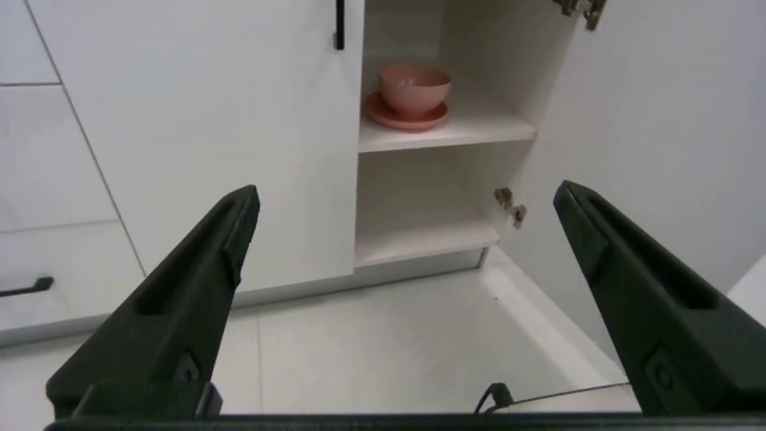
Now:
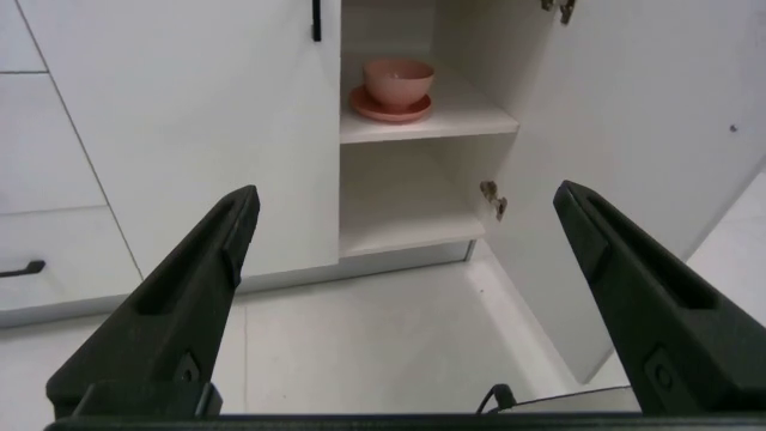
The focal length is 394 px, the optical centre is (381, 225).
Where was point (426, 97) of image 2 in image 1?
[443, 104]
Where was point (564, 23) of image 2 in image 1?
[590, 29]
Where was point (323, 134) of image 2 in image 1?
[342, 143]
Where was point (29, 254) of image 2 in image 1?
[36, 271]
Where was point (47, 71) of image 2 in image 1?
[60, 82]
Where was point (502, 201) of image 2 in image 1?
[519, 208]
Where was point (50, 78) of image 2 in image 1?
[62, 88]
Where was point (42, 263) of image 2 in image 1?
[50, 280]
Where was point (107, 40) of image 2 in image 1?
[122, 48]
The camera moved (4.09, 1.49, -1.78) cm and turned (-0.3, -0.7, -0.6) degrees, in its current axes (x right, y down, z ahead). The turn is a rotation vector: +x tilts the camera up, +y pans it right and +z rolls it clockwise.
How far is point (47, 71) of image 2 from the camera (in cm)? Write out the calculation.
Match in image 1: (60, 82)
Lens distortion: small
Corrected for the turn = (60, 82) rotated by (0.3, 0.7, 0.6) degrees = (69, 78)
Shift in x = 69 - 47 = 22 px
Pixels from centre = 69 - 381 = -312 px
Depth = (focal length · move right - pixels from centre · move ahead) / shift = (394 · 4.09 - (-312) · (-1.78)) / 22 = (1611.46 - 555.36) / 22 = 1056.1 / 22 = 48.0 cm
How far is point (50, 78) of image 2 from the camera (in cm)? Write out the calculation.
Match in image 1: (62, 88)
Lens distortion: small
Corrected for the turn = (62, 88) rotated by (0.3, 0.7, 0.6) degrees = (71, 84)
Shift in x = 71 - 50 = 21 px
Pixels from centre = 71 - 381 = -310 px
Depth = (focal length · move right - pixels from centre · move ahead) / shift = (394 · 4.09 - (-310) · (-1.78)) / 21 = (1611.46 - 551.8) / 21 = 1059.66 / 21 = 50.5 cm
